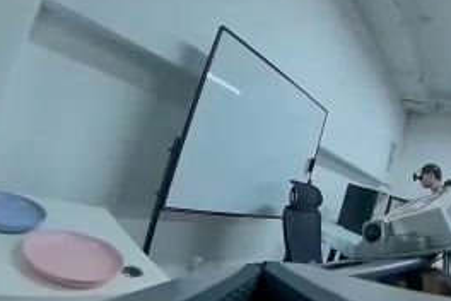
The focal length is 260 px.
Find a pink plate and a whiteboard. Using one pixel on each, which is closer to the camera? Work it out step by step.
Pink plate: pixel (72, 260), depth ~ 53.0 cm
Whiteboard: pixel (255, 127), depth ~ 146.7 cm
Compare the depths: 53.0 < 146.7
Closer: pink plate
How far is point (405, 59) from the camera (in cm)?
335.7
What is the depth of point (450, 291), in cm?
14.2
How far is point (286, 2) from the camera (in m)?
1.774
